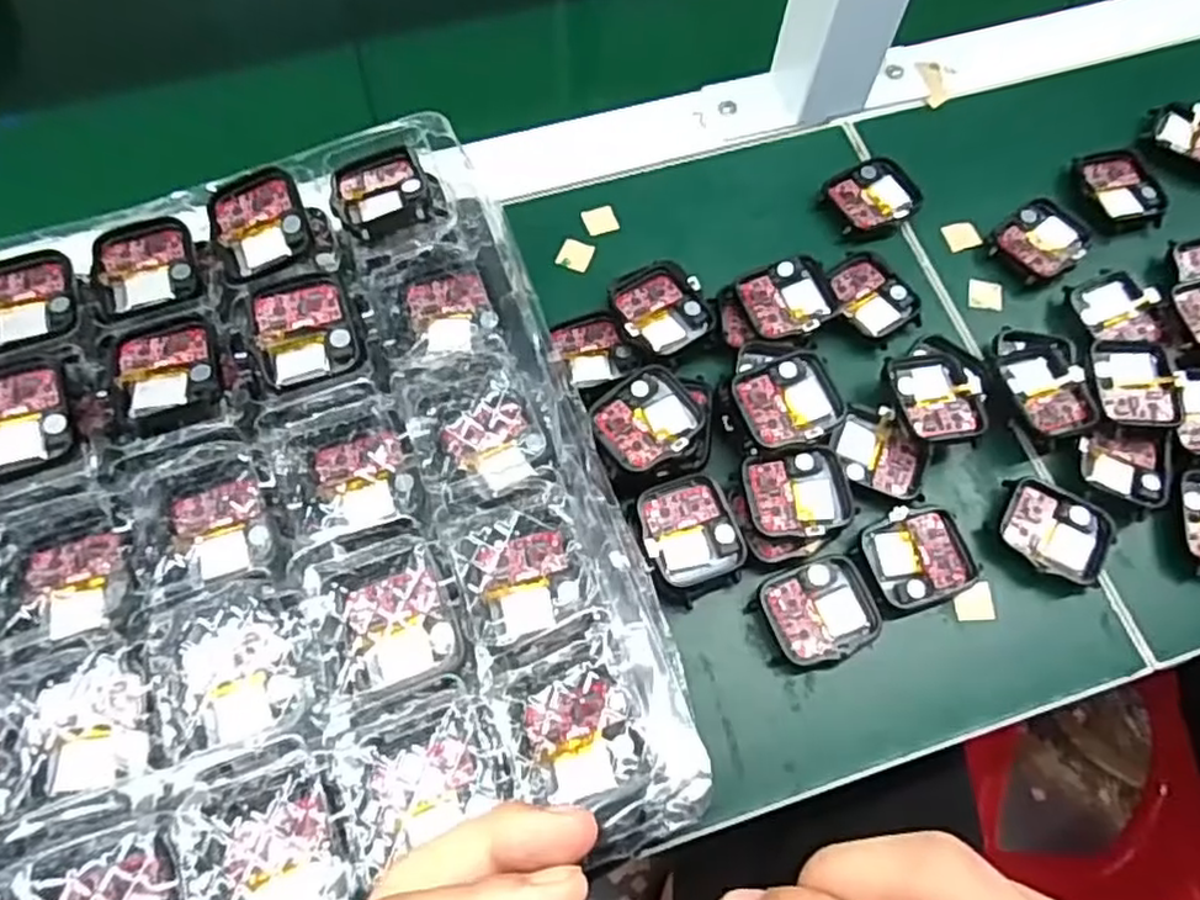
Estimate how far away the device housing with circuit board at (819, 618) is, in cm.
31.5
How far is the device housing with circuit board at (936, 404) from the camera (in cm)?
34.5
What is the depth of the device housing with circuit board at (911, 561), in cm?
32.4
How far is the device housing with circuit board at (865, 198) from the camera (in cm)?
39.6
